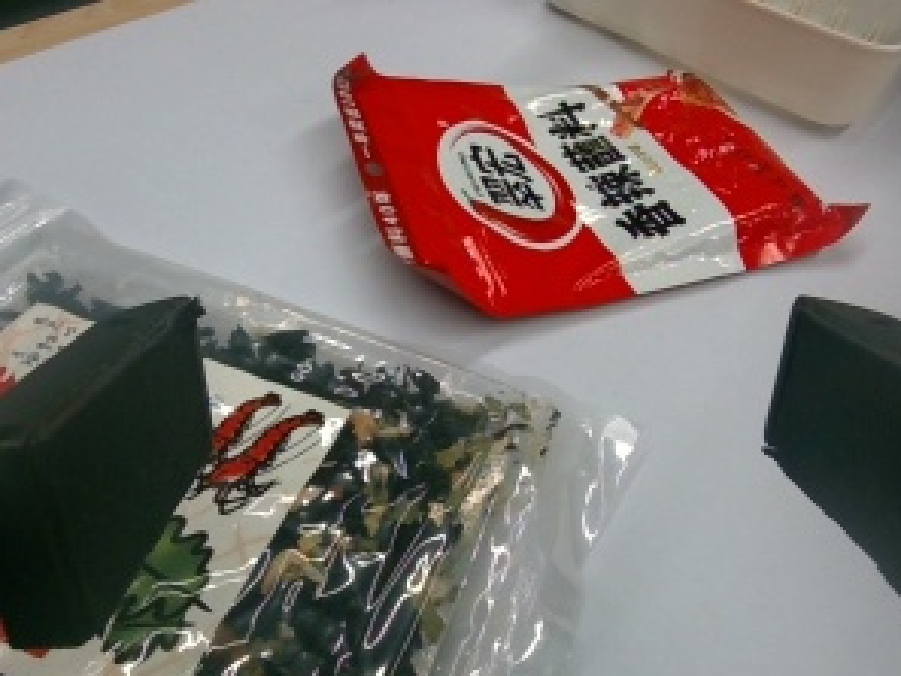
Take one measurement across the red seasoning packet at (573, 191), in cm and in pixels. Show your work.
Physical span ≈ 20.9 cm
Opposite edges: (366, 182), (827, 204)
Span in the image = sqrt((827 - 366)^2 + (204 - 182)^2) = 462 px
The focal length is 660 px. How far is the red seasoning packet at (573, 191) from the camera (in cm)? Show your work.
Distance from the camera = focal length * physical span / span in the image = 660 * 20.9 / 462 = 29.9 cm
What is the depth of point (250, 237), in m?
0.279
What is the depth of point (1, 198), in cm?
27.8
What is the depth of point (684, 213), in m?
0.292
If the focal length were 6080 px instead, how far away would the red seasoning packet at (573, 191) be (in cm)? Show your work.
Distance from the camera = focal length * physical span / span in the image = 6080 * 20.9 / 462 = 275.0 cm
